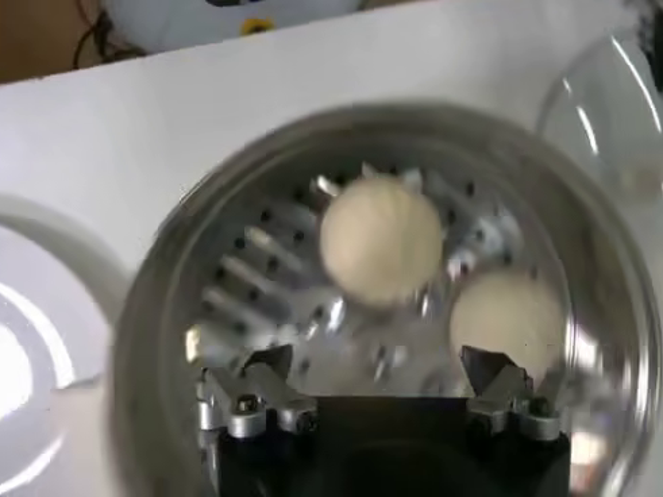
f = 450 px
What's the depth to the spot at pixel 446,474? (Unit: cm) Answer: 12.3 cm
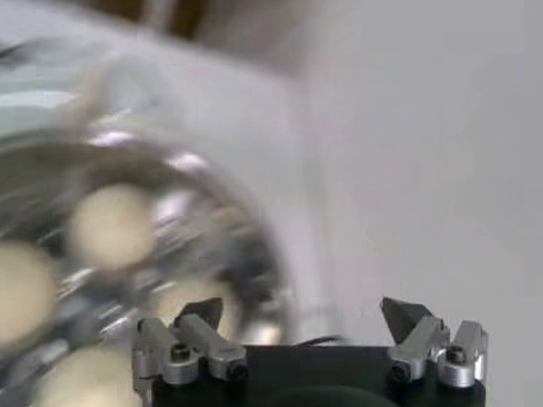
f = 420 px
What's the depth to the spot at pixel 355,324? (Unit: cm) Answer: 58.2 cm
